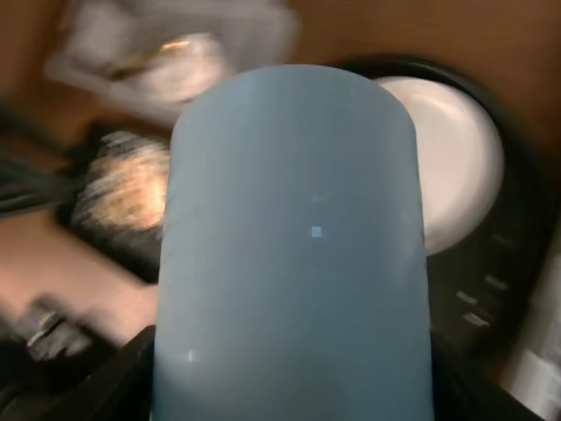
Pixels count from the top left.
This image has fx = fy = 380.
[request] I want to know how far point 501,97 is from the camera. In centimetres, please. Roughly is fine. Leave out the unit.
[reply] 37
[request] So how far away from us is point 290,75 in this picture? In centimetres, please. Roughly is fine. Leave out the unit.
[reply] 8
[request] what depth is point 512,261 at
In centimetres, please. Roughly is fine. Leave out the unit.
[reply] 33
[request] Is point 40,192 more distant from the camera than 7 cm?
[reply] Yep.
